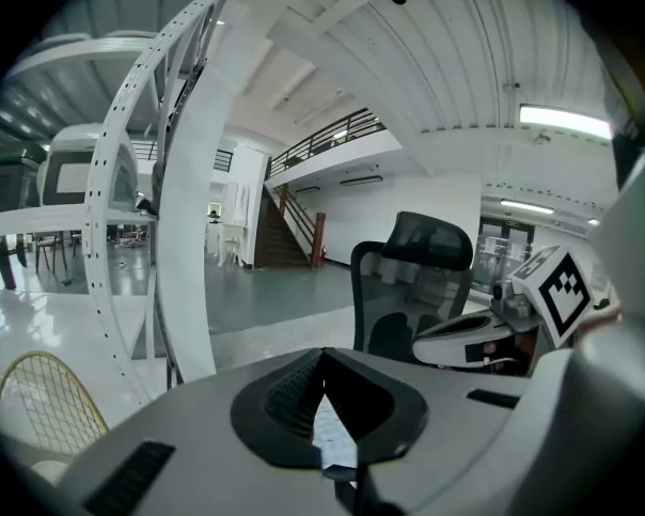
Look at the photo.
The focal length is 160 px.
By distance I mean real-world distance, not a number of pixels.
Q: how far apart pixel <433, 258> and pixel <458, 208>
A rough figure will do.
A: 3.1 meters
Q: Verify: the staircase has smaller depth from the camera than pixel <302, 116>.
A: yes
